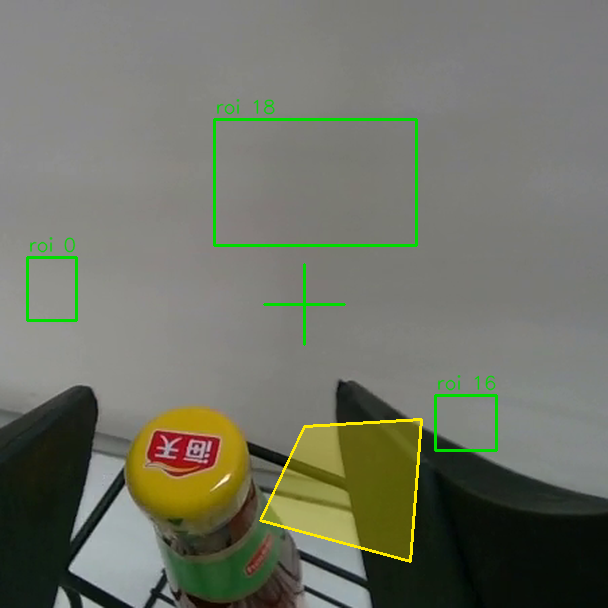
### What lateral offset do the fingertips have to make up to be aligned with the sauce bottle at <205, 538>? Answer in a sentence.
The arm's lateral step to align the jaws with the sauce bottle at <205, 538> is 0.3 centimeters to the left.

